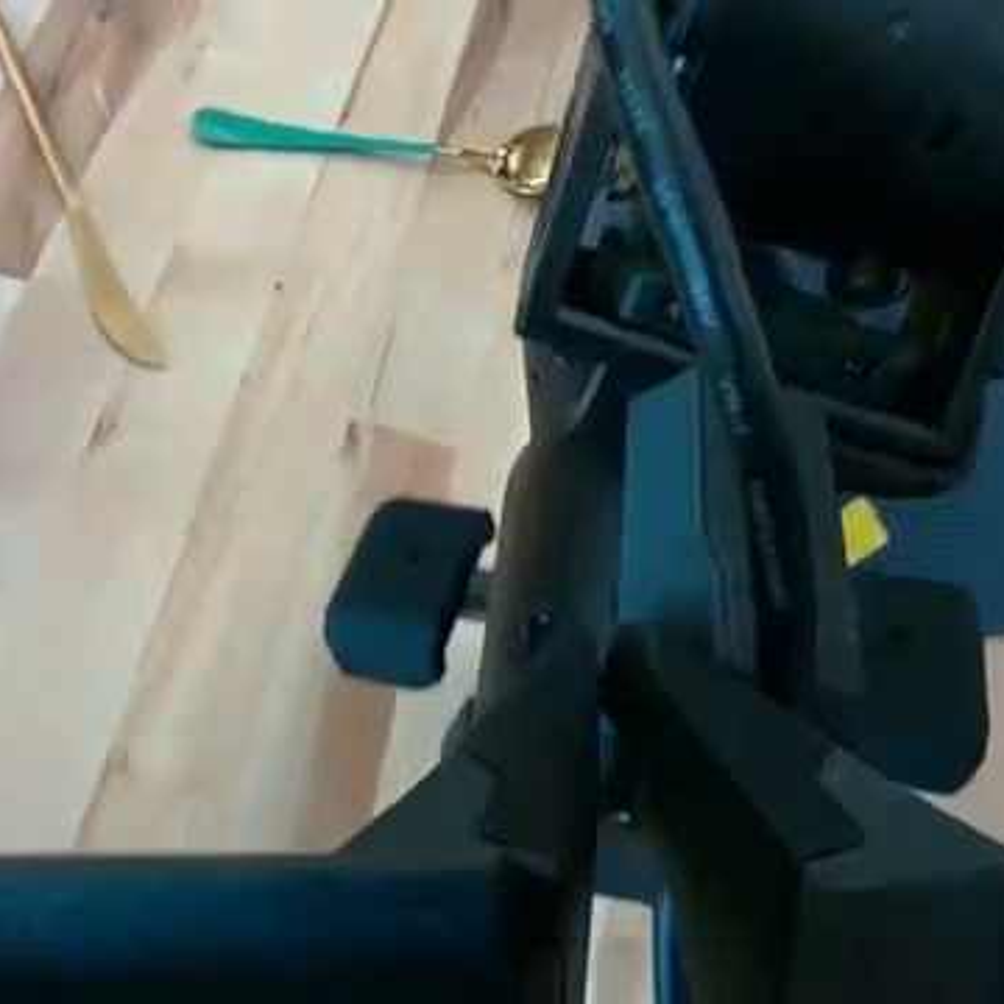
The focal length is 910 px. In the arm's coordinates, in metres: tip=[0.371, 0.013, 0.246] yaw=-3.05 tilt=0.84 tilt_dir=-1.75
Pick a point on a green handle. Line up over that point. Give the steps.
Green handle: at (230, 129)
Where the gripper would land: (371, 853)
Error right in the picture ~ -0.092 m
Error up in the picture ~ 0.309 m
Picture right, in the arm's axes = (cos(yaw), sin(yaw)) = (cos(-3.05), sin(-3.05)) = (-0.996, -0.091)
Picture up, in the arm's axes = (-sin(yaw), cos(yaw)) = (0.091, -0.996)
Move = error right * picture right + error up * picture up = -0.092 * (-0.996, -0.091) + 0.309 * (0.091, -0.996) = (0.120, -0.299) m
Goal = tip + move = (0.371, 0.013) + (0.120, -0.299) = (0.491, -0.286) m
Distance to move = sqrt(0.120**2 + (-0.299)**2) = 0.322 m
Lined up already (within 0.02 m)? 0.322 >= 0.02, so no
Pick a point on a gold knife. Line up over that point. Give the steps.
Gold knife: at (124, 324)
Where the gripper would land: (371, 853)
Error right in the picture ~ -0.118 m
Error up in the picture ~ 0.200 m
Picture right, in the arm's axes = (cos(yaw), sin(yaw)) = (cos(-3.05), sin(-3.05)) = (-0.996, -0.091)
Picture up, in the arm's axes = (-sin(yaw), cos(yaw)) = (0.091, -0.996)
Move = error right * picture right + error up * picture up = -0.118 * (-0.996, -0.091) + 0.200 * (0.091, -0.996) = (0.136, -0.188) m
Goal = tip + move = (0.371, 0.013) + (0.136, -0.188) = (0.507, -0.175) m
Distance to move = sqrt(0.136**2 + (-0.188)**2) = 0.232 m
Lined up already (within 0.02 m)? 0.232 >= 0.02, so no
